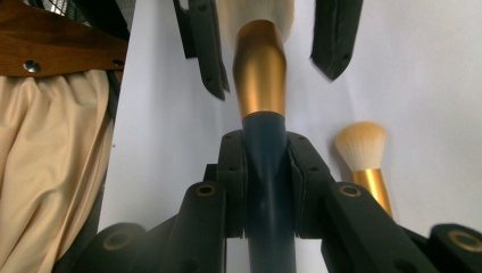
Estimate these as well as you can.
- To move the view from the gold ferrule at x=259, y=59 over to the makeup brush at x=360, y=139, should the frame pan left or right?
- Right.
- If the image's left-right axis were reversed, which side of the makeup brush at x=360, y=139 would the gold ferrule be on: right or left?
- Right.
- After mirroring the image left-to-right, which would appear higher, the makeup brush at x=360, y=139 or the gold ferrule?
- The gold ferrule.
